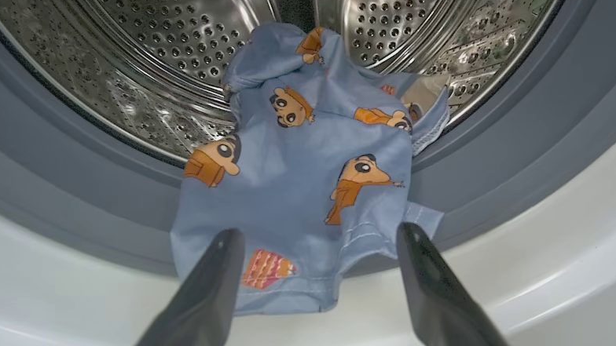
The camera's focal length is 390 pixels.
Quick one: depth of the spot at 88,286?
Roughly 19.6cm

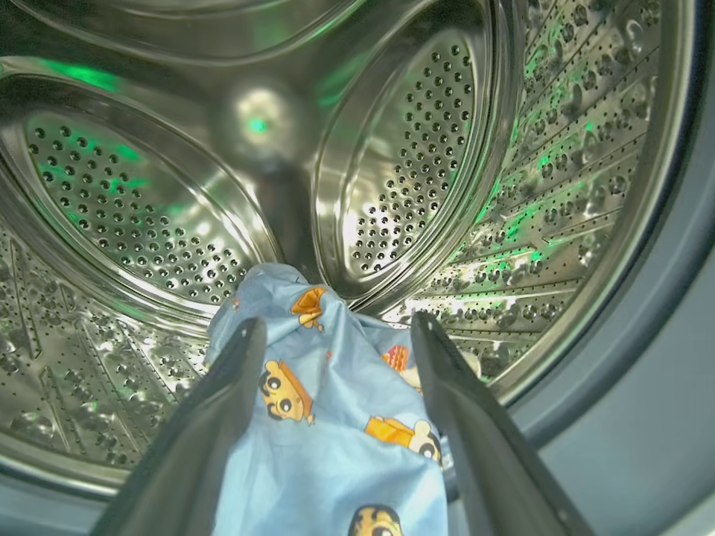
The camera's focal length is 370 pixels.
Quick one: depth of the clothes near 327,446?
Roughly 18.8cm

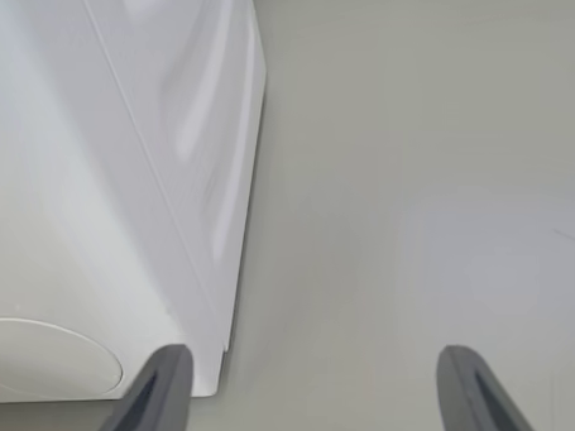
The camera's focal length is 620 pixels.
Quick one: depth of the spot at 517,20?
Roughly 69.1cm

